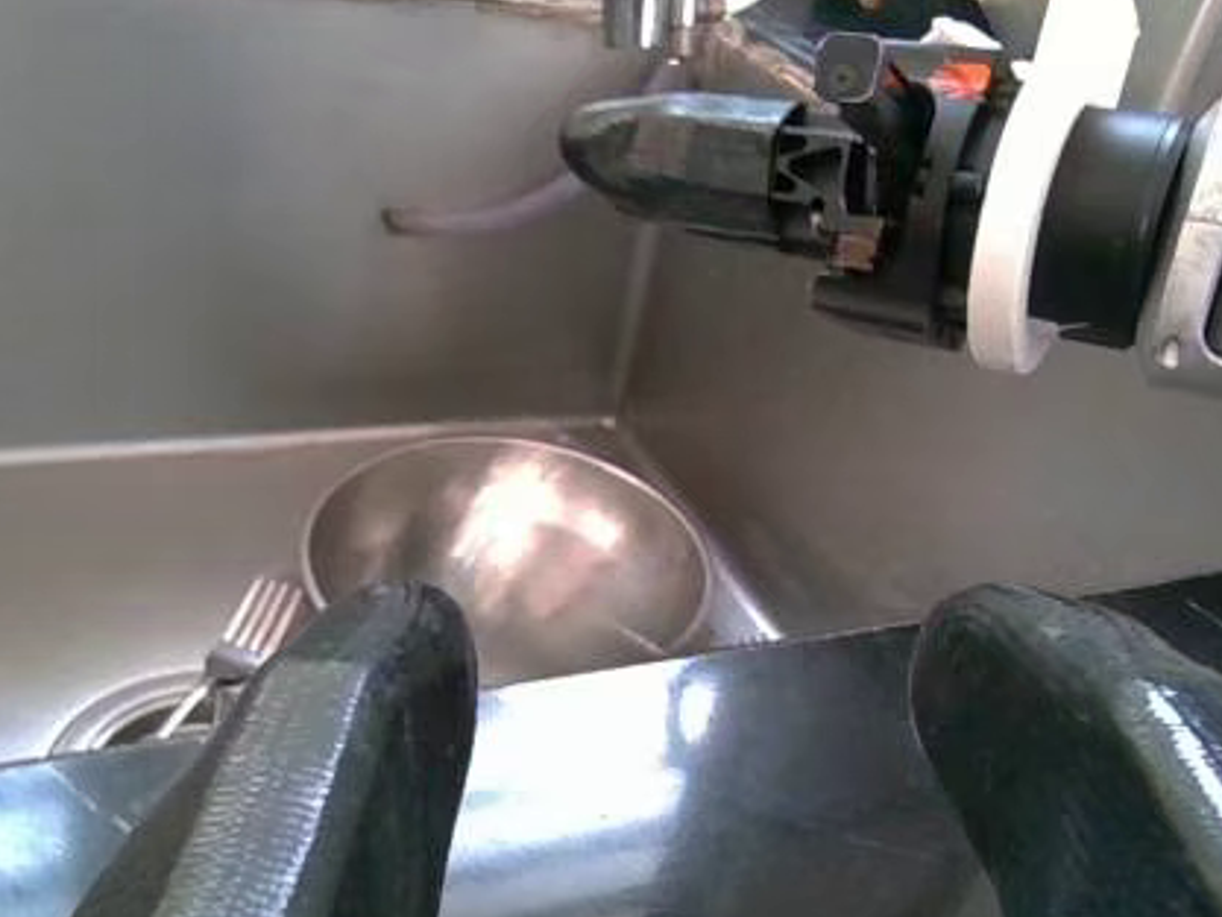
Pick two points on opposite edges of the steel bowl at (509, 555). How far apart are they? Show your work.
Physical size: about 16.8 cm
Edge pixels: (348, 478), (686, 641)
Size in pixels = sqrt((686 - 348)^2 + (641 - 478)^2) = 375 px
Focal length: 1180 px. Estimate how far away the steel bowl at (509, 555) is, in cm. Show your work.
Distance from the camera = focal length * physical size / size in pixels = 1180 * 16.8 / 375 = 52.9 cm
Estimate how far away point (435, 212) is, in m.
0.546
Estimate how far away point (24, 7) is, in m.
0.429
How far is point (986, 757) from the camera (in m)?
0.092
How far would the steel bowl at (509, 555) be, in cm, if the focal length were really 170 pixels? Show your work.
Distance from the camera = focal length * physical size / size in pixels = 170 * 16.8 / 375 = 7.6 cm
